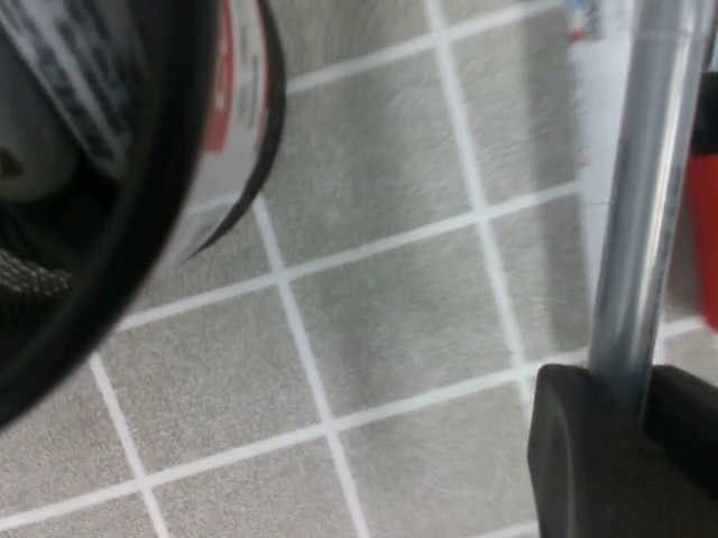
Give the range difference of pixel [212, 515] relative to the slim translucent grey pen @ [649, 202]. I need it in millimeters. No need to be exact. 66mm
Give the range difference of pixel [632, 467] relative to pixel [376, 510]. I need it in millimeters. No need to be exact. -90mm
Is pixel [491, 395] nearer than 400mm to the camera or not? yep
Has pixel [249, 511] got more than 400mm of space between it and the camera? nope
